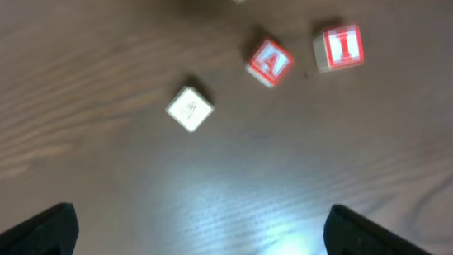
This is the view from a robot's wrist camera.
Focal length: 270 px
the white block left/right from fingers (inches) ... 0.3 to the left
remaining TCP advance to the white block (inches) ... 6.2
